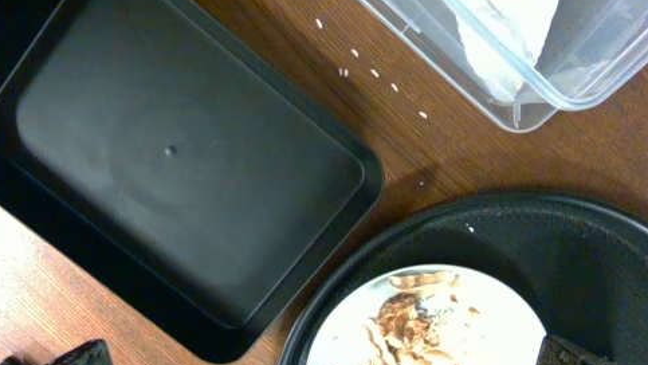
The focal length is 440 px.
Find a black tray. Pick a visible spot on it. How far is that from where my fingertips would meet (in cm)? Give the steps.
Where the fingertips would meet: pixel (323, 362), depth ≈ 9.5 cm
Black tray: pixel (105, 112), depth ≈ 32.2 cm
Ahead = object depth - fingertip depth = 32.2 - 9.5 = 22.7 cm
Right of the fingertips ≈ -16.5 cm
Down from the fingertips ≈ -10.5 cm
Straight-line distance = sqrt(ahead^2 + right^2 + down^2) = sqrt(22.7^2 + (-16.5)^2 + (-10.5)^2) = 30.0 cm
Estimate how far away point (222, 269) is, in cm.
33.8
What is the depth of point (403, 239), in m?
0.329
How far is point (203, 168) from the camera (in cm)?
32.7
